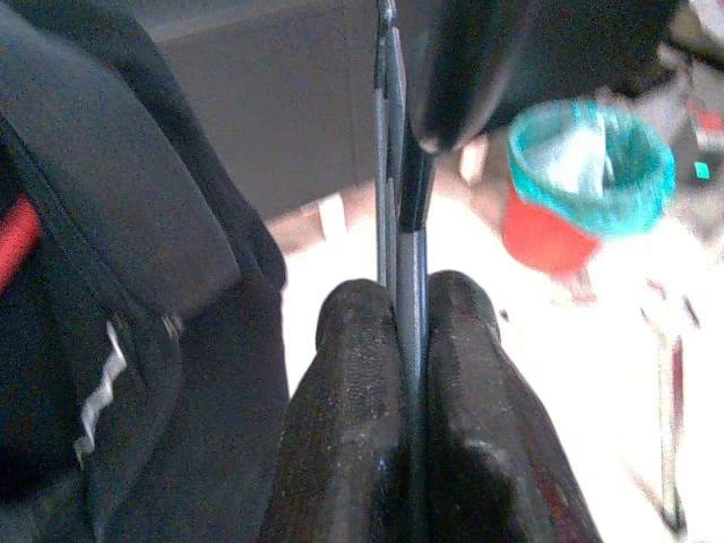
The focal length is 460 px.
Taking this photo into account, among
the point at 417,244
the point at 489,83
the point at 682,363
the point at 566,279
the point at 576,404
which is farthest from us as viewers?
the point at 566,279

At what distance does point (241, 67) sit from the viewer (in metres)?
0.593

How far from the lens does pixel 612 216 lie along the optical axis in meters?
0.777

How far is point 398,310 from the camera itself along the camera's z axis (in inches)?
3.07

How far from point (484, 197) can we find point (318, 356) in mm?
1112

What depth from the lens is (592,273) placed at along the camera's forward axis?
0.997m

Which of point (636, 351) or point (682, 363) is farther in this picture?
point (636, 351)

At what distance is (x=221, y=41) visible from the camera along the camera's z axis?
56.1 cm

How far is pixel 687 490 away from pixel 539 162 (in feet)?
2.012

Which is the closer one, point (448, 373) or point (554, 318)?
point (448, 373)

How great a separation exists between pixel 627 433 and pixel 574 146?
20.52 inches

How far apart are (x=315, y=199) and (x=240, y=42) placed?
0.299 m

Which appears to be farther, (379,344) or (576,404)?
(576,404)

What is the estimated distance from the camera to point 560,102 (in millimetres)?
939

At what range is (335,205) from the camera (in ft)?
3.098

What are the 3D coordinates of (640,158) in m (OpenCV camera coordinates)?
(0.512, -0.214, 0.868)

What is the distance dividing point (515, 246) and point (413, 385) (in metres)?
0.972

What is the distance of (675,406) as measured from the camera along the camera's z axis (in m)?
0.617

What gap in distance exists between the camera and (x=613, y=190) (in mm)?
900

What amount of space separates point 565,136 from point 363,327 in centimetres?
93.3

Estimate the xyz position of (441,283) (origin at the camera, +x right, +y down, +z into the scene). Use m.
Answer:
(0.014, 0.002, 0.088)

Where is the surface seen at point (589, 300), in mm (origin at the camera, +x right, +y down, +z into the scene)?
(457, 58, 955)

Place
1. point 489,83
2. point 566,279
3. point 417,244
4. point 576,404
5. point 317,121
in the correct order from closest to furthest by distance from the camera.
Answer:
point 489,83
point 417,244
point 317,121
point 576,404
point 566,279
